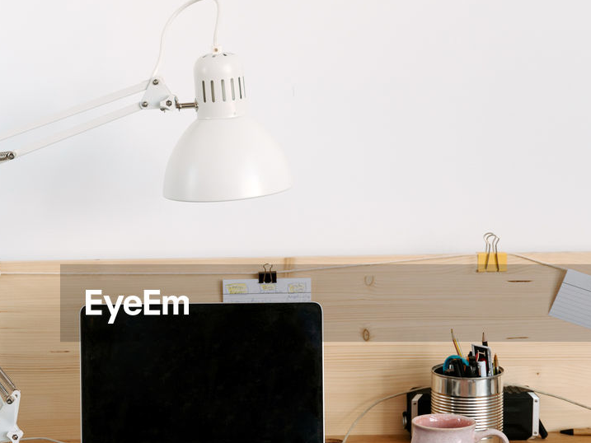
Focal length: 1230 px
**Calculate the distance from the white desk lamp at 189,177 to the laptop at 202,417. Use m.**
0.32 m.

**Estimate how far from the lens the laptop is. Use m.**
1.60 m.

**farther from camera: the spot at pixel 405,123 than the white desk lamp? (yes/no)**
Yes.

